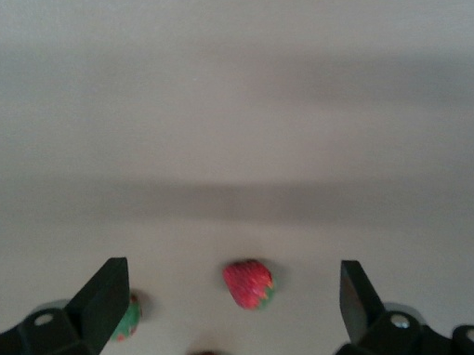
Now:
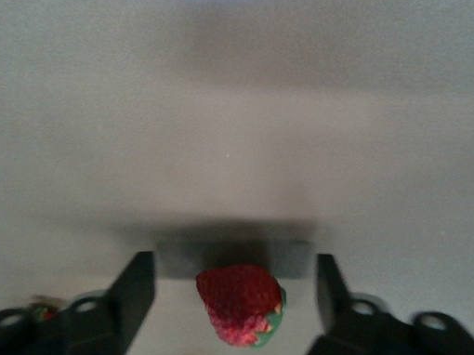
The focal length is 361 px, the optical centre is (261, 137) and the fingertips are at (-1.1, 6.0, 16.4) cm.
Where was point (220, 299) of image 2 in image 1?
[237, 281]
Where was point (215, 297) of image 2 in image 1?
[234, 281]
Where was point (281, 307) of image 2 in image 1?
[273, 284]
